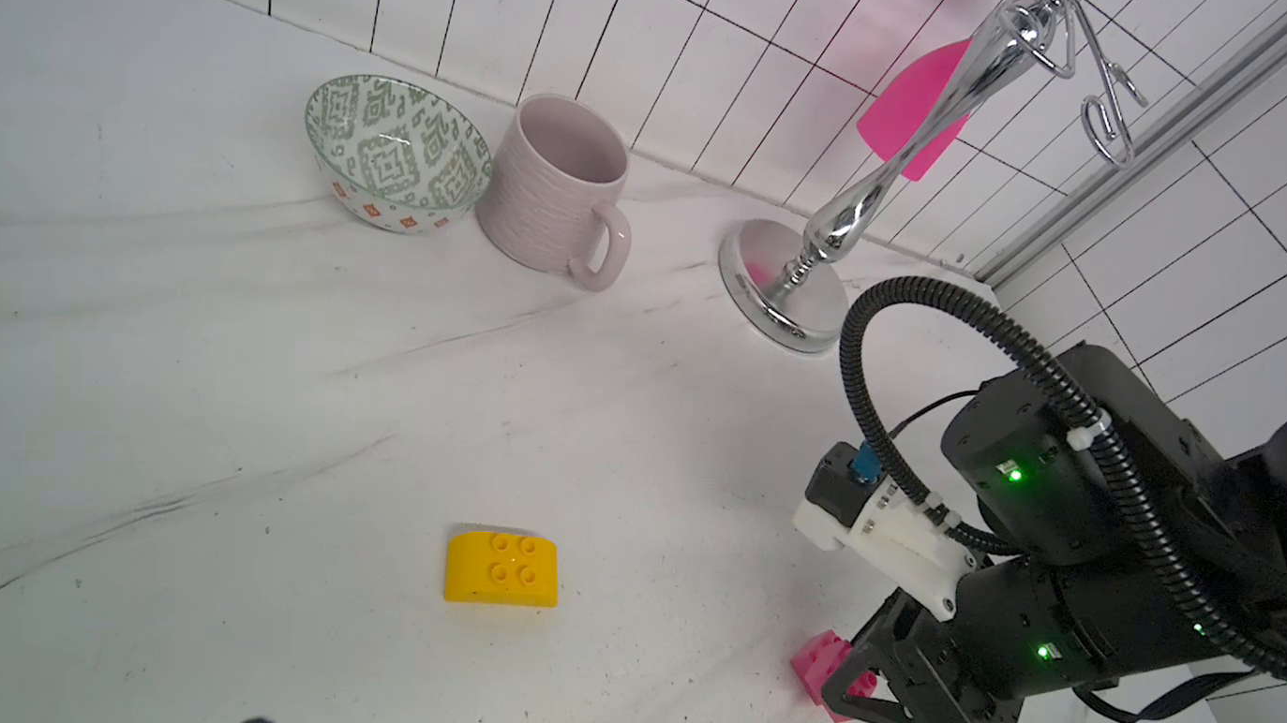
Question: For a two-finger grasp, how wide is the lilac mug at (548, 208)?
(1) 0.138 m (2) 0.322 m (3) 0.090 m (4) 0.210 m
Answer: (3)

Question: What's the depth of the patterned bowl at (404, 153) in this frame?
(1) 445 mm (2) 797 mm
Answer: (1)

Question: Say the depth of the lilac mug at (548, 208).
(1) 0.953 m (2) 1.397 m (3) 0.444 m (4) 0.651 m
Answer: (3)

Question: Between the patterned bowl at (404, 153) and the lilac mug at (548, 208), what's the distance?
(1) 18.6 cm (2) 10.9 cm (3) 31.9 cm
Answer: (2)

